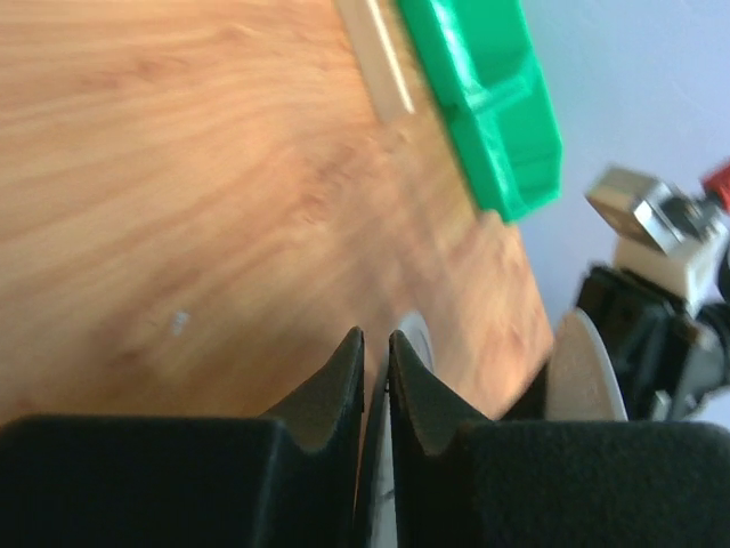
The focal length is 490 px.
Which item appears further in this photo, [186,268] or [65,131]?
[186,268]

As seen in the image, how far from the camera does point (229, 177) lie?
0.720 feet

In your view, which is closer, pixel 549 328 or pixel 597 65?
pixel 597 65

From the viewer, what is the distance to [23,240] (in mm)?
144

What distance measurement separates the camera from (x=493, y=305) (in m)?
0.500

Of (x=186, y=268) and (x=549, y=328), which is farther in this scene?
(x=549, y=328)

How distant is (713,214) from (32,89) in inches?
11.26

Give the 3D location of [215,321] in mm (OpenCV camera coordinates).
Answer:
(-59, 19, 196)

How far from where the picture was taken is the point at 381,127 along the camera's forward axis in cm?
36.2

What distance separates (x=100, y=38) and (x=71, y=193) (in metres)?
0.063

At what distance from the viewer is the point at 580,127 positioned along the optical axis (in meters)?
0.628

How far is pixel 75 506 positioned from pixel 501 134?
0.643 m

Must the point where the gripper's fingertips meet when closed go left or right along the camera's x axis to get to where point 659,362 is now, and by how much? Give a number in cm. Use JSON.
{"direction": "right", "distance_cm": 15.5}

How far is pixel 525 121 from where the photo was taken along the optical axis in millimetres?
598

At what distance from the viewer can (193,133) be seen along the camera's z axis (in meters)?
0.207

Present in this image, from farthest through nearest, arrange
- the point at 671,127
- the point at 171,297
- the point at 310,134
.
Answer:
the point at 671,127 > the point at 310,134 > the point at 171,297

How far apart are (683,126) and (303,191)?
54.6 cm

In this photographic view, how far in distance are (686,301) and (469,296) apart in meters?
0.207

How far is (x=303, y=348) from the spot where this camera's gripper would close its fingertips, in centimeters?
9.6

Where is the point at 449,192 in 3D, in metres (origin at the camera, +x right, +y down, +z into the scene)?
(0.079, -0.076, 0.456)

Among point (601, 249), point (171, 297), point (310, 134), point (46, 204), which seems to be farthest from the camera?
point (601, 249)

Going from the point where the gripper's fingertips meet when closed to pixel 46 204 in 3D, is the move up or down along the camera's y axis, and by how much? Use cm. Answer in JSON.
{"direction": "up", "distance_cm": 4.1}

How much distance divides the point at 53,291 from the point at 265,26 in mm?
186

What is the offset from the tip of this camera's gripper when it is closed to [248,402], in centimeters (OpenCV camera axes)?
(-5.1, 3.2, 5.2)

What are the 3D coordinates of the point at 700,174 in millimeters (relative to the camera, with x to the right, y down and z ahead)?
(420, -125, 599)

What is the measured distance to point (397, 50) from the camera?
1.376ft

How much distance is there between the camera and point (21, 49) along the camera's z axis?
15.4cm
